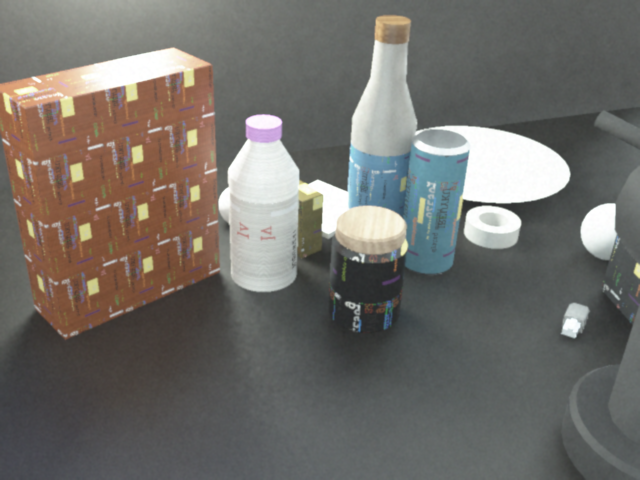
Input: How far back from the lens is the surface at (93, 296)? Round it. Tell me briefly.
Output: Roughly 63 centimeters from the viewpoint.
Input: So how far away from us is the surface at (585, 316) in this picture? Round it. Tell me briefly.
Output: Maybe 66 centimeters.
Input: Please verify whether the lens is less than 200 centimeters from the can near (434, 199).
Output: yep
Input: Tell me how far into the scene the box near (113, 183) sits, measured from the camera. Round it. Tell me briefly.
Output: Somewhere near 60 centimeters.
